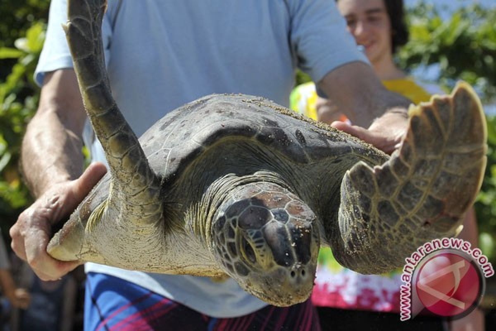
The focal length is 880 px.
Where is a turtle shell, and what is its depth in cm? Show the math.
Location: (226, 156)
Endpoints: (102, 178), (387, 156)
Apparent span = sqrt((387 - 102)**2 + (178 - 156)**2) = 286 px
Actual span ~ 46.0 cm
Distance from the camera = focal length * actual span / apparent span = 880 * 46.0 / 286 = 141.5 cm
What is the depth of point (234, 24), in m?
1.790
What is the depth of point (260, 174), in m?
1.354
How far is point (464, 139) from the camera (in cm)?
117.2
